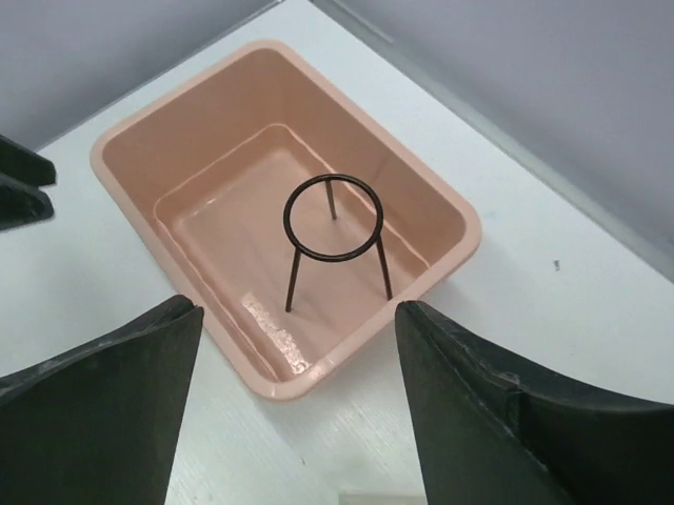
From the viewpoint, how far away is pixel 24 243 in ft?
1.66

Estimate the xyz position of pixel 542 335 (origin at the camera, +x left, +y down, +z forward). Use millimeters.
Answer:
(-201, 81, 462)

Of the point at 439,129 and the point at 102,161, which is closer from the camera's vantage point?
the point at 102,161

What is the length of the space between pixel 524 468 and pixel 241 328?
1.370 feet

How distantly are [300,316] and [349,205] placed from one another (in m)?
0.13

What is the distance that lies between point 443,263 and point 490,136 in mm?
292

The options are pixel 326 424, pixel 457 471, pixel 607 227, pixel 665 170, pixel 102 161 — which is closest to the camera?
pixel 457 471

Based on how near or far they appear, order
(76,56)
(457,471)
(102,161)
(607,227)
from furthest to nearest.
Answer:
(76,56) → (607,227) → (102,161) → (457,471)

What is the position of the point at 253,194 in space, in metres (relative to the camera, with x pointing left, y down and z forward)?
(0.099, -0.069, 0.529)

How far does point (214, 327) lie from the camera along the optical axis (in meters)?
0.32

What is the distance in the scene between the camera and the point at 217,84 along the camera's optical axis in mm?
428

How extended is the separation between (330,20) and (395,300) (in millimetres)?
493

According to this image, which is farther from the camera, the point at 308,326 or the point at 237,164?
the point at 237,164

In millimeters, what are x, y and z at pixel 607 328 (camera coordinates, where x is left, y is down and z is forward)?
(-264, 75, 464)

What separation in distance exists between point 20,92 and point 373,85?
44.4 centimetres

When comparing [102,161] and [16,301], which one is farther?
[16,301]

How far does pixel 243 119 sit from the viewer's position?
0.48 metres

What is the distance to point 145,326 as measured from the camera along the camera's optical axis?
0.351 feet

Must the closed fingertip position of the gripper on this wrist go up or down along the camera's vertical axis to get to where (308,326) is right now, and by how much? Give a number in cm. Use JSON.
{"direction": "down", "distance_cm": 5.8}

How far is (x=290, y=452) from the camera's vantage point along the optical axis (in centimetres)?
41.6

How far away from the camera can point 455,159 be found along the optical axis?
0.55 m

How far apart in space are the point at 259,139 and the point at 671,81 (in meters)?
0.39

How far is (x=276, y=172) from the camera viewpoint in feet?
1.78

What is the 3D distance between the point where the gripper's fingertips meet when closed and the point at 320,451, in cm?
31.5

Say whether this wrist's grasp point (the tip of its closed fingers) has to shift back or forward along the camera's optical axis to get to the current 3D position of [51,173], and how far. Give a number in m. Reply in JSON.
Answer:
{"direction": "forward", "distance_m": 0.113}

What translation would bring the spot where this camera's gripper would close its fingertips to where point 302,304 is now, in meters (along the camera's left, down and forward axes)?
(0.023, 0.037, 0.324)

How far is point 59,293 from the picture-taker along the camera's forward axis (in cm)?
48.0
